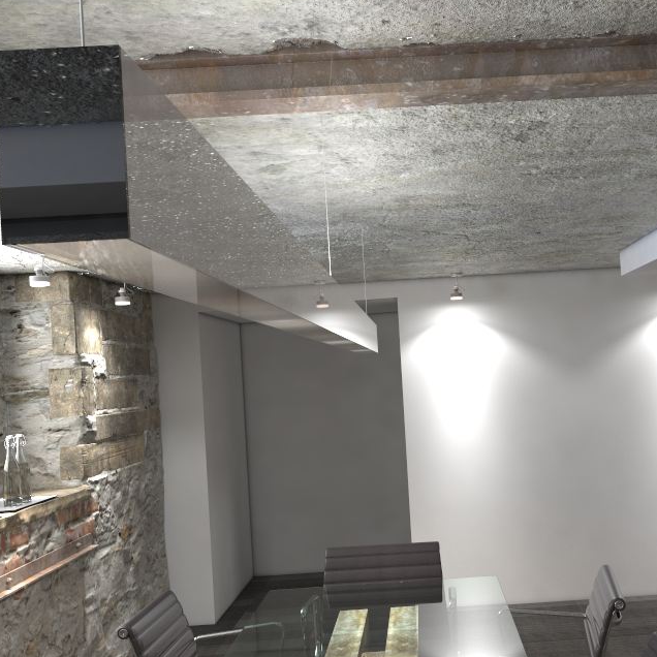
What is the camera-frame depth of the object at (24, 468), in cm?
400.5
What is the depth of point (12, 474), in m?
3.875
